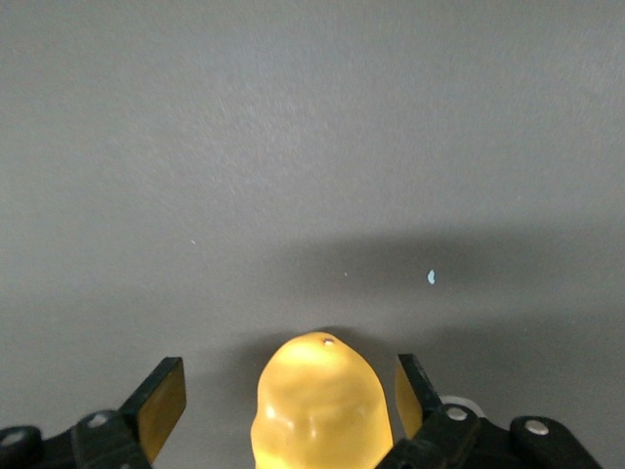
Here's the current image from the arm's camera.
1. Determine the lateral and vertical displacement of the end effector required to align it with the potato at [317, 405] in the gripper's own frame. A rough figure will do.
Go 1 cm to the right and 1 cm down.
